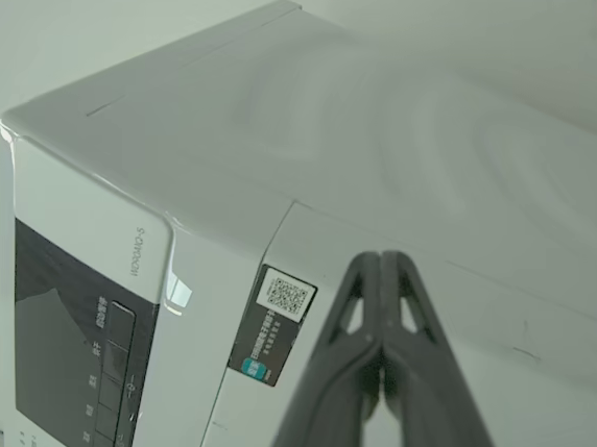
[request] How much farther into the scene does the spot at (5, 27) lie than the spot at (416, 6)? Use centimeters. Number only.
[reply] 18.5
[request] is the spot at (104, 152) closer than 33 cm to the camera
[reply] yes
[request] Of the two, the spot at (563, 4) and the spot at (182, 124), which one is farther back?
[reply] spot at (563, 4)
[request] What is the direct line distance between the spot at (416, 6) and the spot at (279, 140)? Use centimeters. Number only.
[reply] 48.5
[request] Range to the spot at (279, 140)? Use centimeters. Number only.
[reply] 31.5
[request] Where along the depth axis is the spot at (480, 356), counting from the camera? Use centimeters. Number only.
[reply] 21.2
